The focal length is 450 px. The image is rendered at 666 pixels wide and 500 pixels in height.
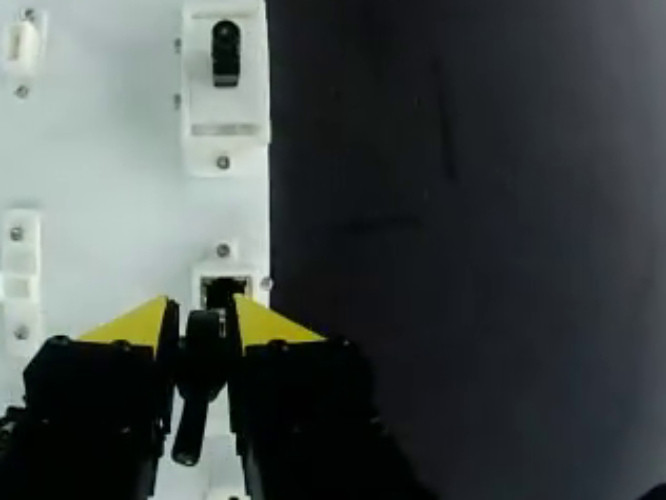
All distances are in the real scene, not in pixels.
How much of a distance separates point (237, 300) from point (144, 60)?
0.325 ft

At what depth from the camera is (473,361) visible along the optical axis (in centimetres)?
21.1

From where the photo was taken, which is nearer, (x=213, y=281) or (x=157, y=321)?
(x=157, y=321)

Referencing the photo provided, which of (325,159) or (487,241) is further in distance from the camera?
(487,241)

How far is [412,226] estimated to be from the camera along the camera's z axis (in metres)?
0.191

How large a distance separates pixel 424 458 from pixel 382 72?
188 mm

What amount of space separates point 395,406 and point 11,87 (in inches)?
8.37

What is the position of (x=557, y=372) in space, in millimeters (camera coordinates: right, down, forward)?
(134, 78, 233)

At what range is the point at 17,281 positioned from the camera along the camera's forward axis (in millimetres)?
135

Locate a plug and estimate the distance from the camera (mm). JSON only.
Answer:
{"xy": [194, 385], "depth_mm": 95}

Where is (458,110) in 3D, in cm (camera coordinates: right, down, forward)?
(5.9, -5.9, 19.2)

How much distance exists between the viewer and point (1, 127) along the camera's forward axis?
12.9cm

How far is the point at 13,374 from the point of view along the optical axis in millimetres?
143

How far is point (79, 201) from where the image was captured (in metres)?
0.143

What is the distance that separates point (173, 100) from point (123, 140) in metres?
0.024

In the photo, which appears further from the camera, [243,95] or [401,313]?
[401,313]

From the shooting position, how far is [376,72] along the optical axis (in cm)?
17.8

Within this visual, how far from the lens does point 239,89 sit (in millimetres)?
134
